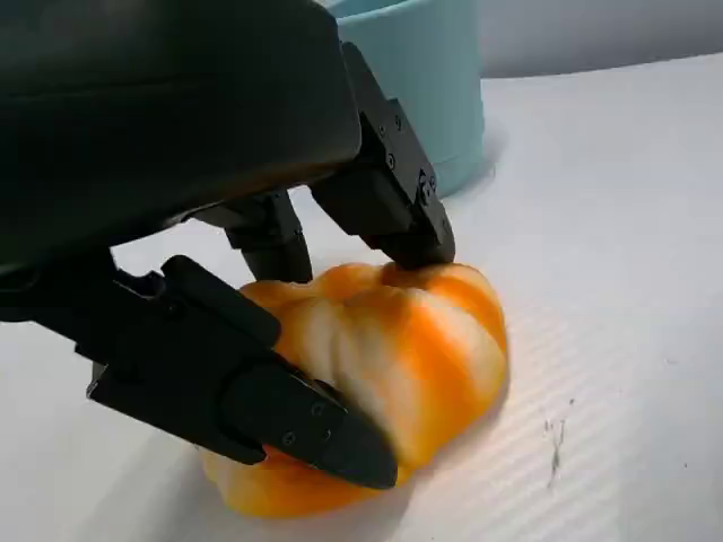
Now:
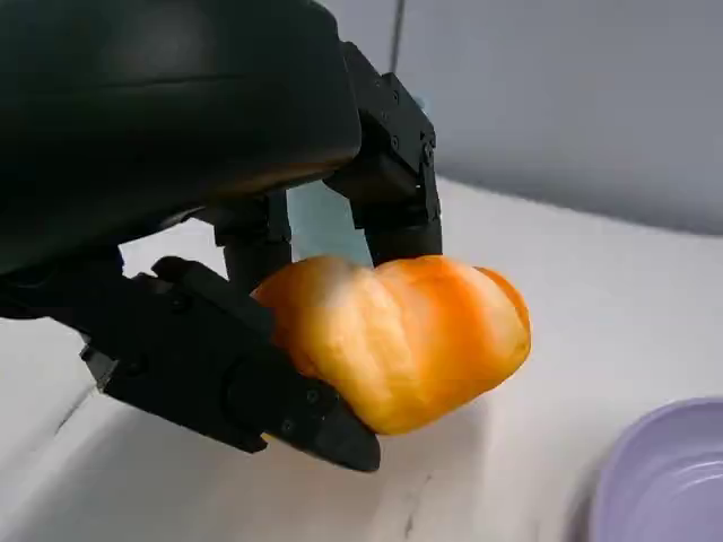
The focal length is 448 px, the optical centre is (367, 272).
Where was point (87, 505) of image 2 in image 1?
[185, 492]
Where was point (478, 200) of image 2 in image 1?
[575, 93]
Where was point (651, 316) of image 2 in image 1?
out of view
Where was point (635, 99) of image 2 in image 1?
out of view
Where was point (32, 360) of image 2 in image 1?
hidden
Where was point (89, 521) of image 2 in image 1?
[188, 508]
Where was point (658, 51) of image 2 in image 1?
out of view
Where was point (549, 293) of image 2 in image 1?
[695, 169]
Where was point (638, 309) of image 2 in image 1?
out of view
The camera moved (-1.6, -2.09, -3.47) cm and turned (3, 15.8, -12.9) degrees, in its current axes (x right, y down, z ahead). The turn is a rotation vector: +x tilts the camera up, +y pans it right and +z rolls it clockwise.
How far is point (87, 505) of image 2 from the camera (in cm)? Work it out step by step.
Same point in image 1: (185, 492)
Lens distortion: small
Corrected for the turn = (185, 492) rotated by (-3, -15.8, 12.9) degrees = (-52, 496)
Parallax in x = -52 - 87 = -139 px
Pixels from centre = -52 - 367 = -419 px
Depth = (focal length × move right - pixels from centre × move ahead) / parallax = (448 × (-1.6) - (-419) × (-3.47)) / (-139) = (-716.8 - 1453.93) / (-139) = -2170.73 / (-139) = 15.6 cm
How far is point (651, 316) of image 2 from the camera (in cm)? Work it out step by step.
Same point in image 1: out of view, so can't triangulate
Depth ≈ 27.3 cm
